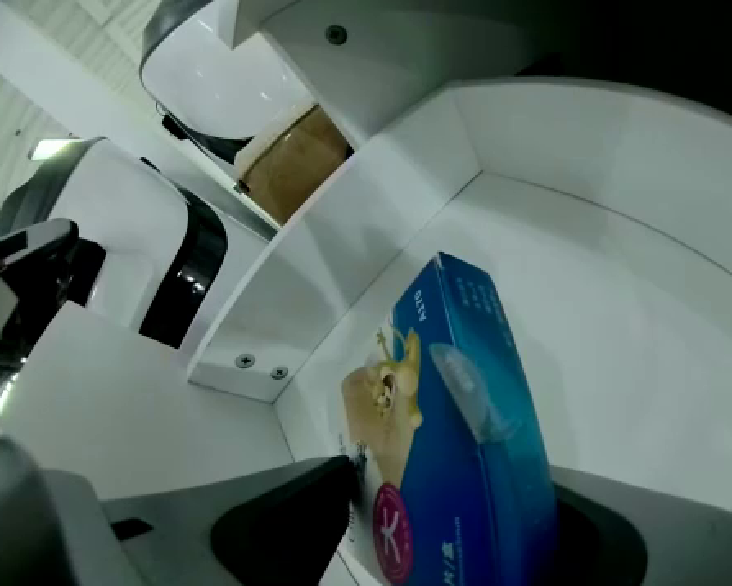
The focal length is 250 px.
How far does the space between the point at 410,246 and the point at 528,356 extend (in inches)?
5.08

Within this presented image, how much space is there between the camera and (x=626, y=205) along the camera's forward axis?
0.100 metres

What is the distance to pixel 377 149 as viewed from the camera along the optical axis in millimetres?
165

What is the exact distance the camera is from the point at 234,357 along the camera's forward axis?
0.179 metres

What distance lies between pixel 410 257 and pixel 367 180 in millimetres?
66

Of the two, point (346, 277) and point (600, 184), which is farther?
point (346, 277)

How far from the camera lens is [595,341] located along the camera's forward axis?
0.090 m

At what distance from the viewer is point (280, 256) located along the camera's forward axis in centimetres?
16.8

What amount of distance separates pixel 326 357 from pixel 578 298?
0.184 metres

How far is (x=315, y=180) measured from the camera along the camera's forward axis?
0.281m

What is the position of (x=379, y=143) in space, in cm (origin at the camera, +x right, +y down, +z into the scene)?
(0.6, -10.3, 16.3)

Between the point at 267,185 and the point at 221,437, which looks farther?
the point at 267,185

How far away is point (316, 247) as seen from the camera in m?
0.177

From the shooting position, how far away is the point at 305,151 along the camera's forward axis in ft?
0.849

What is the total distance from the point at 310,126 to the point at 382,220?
0.151m

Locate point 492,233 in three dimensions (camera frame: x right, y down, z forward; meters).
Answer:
(0.088, -0.046, 0.163)

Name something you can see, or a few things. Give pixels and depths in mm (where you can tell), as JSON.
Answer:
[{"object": "blue carton", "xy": [462, 460], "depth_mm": 43}, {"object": "open white drawer", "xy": [668, 300]}]

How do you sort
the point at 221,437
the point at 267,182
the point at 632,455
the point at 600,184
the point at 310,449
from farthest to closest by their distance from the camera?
the point at 267,182 → the point at 310,449 → the point at 221,437 → the point at 600,184 → the point at 632,455
